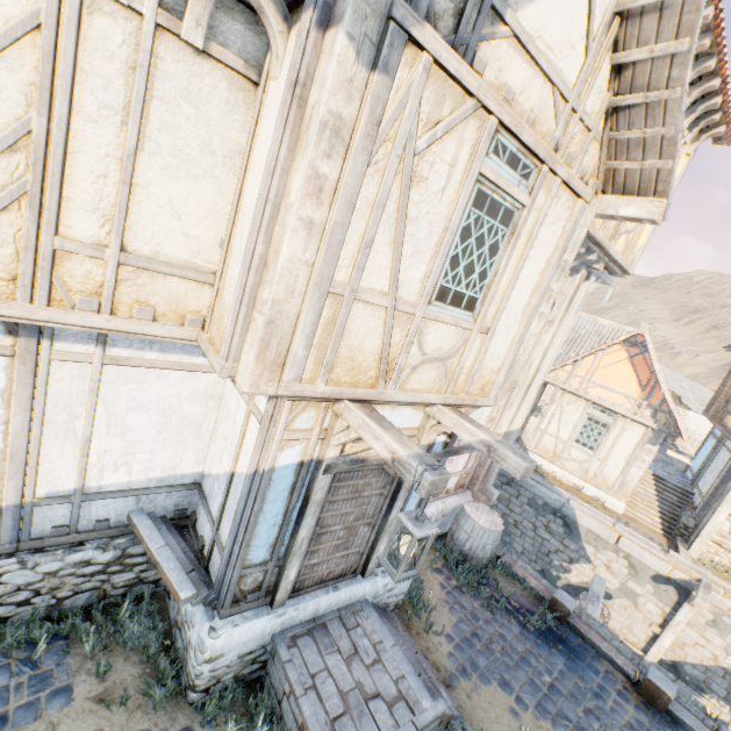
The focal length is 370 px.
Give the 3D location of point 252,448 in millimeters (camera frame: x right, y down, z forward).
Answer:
(-1224, 900, 4045)

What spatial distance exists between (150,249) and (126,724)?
495 cm

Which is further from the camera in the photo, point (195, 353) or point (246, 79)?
point (195, 353)

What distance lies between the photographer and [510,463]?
12.8 feet

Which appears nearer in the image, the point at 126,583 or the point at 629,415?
the point at 126,583

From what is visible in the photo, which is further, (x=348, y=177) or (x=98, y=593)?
(x=98, y=593)

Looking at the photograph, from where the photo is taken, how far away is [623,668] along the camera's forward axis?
671 cm

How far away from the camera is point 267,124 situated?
302 cm

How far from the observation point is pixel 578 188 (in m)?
4.41

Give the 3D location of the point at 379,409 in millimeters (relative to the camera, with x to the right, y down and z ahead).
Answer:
(169, 526, 4415)

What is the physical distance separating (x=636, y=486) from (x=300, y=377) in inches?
637

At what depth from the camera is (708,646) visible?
34.9 feet

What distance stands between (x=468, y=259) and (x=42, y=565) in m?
5.96

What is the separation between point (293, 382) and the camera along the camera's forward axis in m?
3.29

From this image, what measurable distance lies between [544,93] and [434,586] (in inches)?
311

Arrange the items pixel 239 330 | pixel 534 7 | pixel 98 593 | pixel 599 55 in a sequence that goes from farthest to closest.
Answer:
pixel 98 593, pixel 599 55, pixel 534 7, pixel 239 330

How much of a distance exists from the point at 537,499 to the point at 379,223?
13349 millimetres

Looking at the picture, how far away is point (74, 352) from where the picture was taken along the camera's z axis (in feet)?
12.5

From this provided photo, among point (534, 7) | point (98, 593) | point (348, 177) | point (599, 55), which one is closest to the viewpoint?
point (348, 177)

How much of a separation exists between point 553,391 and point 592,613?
28.0 ft

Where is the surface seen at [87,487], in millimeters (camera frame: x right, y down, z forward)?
(-3314, 1459, 4442)

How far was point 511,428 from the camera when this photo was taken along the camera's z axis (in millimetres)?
9140

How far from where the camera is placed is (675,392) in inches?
1256
